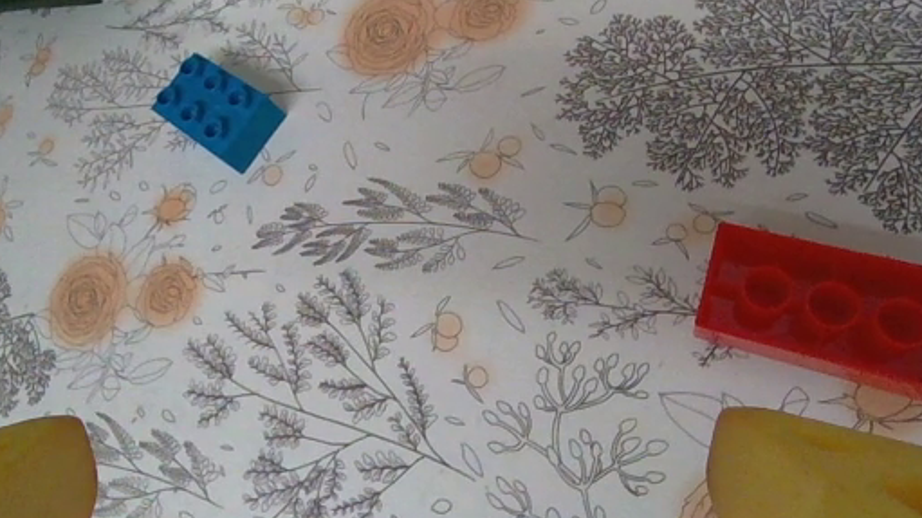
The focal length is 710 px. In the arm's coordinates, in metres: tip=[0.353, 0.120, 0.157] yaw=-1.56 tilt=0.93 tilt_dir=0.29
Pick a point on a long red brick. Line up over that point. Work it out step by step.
Long red brick: pixel (834, 307)
Going straight down, the gripper lands at: (559, 483)
Gap right in the image ≈ 0.081 m
Gap up in the image ≈ 0.040 m
Image right, in the arm's axes = (cos(yaw), sin(yaw)) = (cos(-1.56), sin(-1.56)) = (0.011, -1.000)
Image up, in the arm's axes = (-sin(yaw), cos(yaw)) = (1.000, 0.011)
Move = gap right * image right + gap up * image up = 0.081 * (0.011, -1.000) + 0.040 * (1.000, 0.011) = (0.041, -0.081) m
Goal = tip + move = (0.353, 0.120) + (0.041, -0.081) = (0.394, 0.039) m
Length of the move = sqrt(0.041^2 + (-0.081)^2) = 0.091 m
Lined up to begin with (within 0.02 m)? 0.091 >= 0.02, so no
